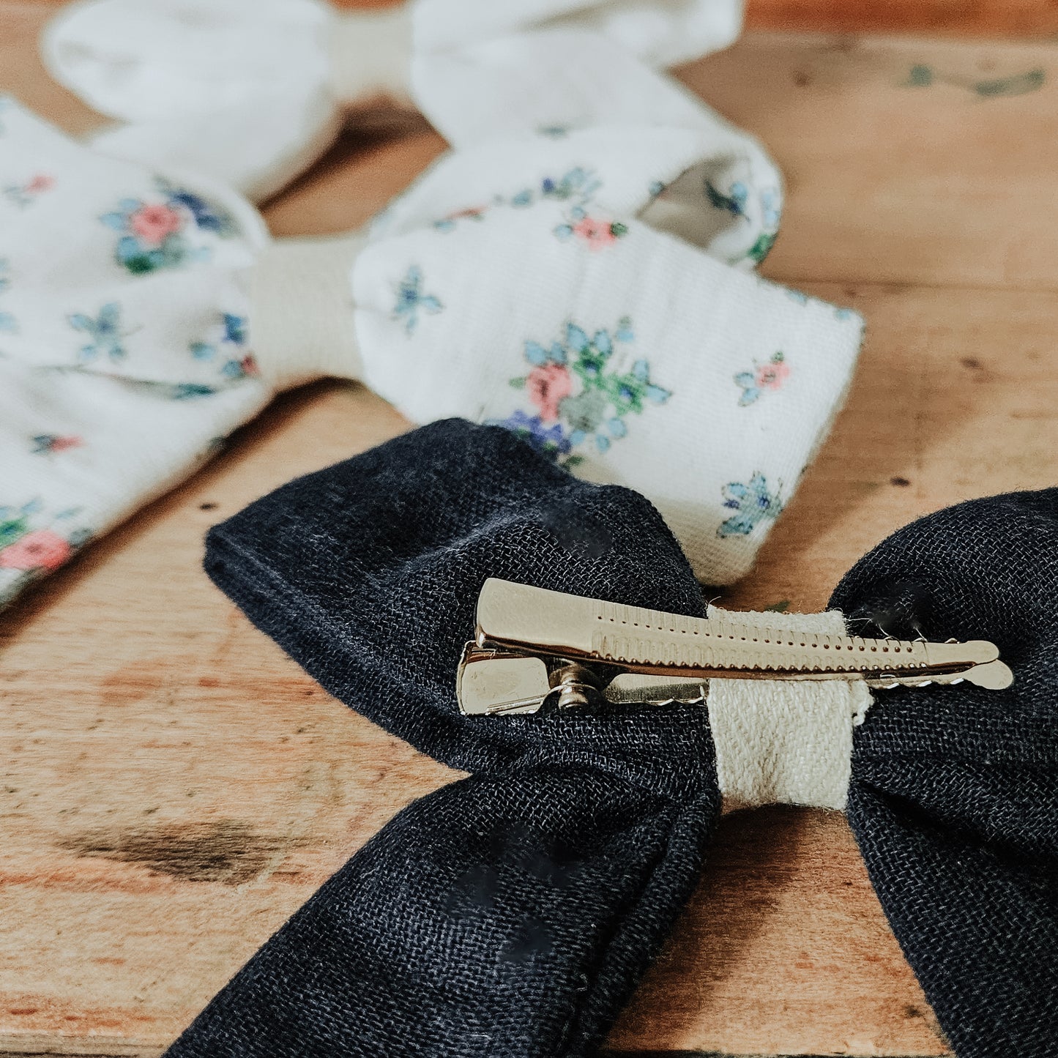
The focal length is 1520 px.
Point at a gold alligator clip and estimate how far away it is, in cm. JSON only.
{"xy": [672, 654], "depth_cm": 12.5}
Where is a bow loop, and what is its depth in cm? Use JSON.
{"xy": [439, 568], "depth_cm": 13.6}
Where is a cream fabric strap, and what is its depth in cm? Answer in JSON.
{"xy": [786, 729], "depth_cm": 12.8}
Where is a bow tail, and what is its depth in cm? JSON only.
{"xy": [476, 924], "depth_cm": 12.2}
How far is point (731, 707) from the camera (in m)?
0.128
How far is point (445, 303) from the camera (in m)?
0.170
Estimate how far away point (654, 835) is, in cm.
12.8
